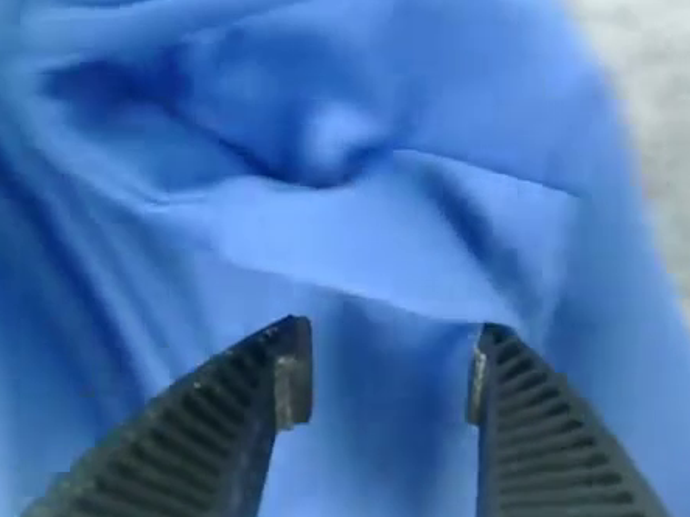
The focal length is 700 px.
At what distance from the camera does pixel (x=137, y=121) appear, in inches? 5.2 in
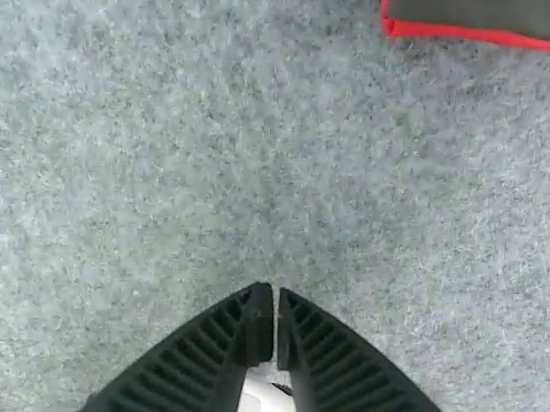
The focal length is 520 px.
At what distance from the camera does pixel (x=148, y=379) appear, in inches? 3.8 in
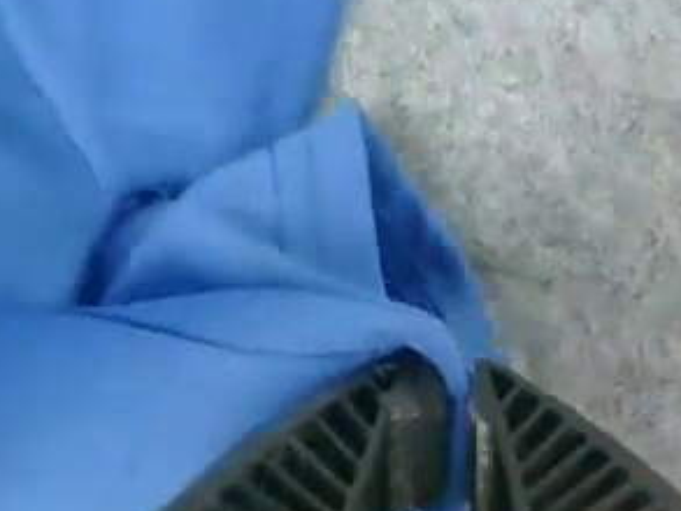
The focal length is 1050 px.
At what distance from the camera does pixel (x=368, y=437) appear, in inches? 4.6 in
